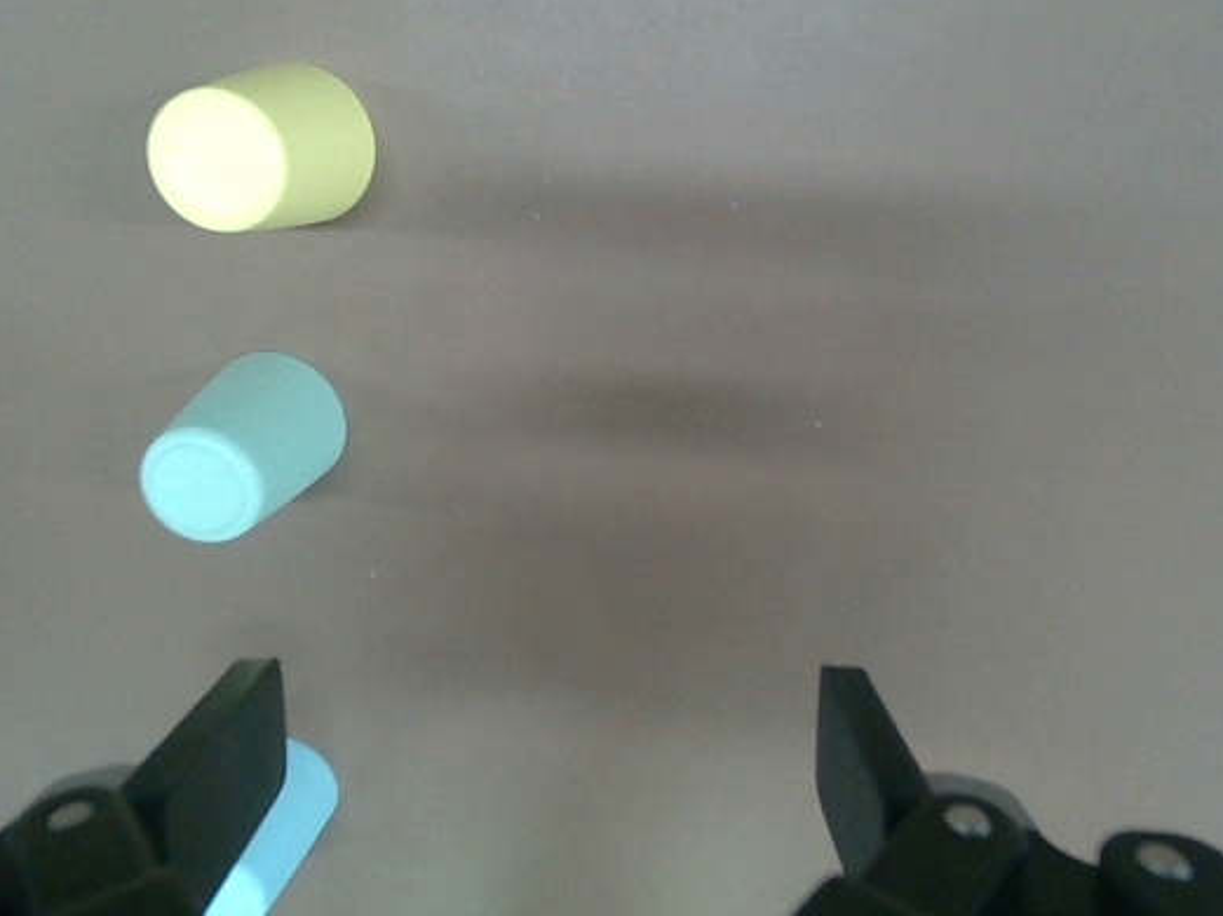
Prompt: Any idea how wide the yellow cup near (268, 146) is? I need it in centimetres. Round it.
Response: I'd estimate 7 centimetres.

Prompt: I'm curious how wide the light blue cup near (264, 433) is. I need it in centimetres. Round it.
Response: My estimate is 7 centimetres.

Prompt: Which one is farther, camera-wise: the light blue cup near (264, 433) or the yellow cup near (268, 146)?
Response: That's the light blue cup.

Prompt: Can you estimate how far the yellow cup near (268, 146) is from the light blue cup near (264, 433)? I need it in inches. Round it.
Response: Around 5 inches, point to point.

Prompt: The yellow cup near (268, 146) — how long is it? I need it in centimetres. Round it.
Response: Estimated 10 centimetres.

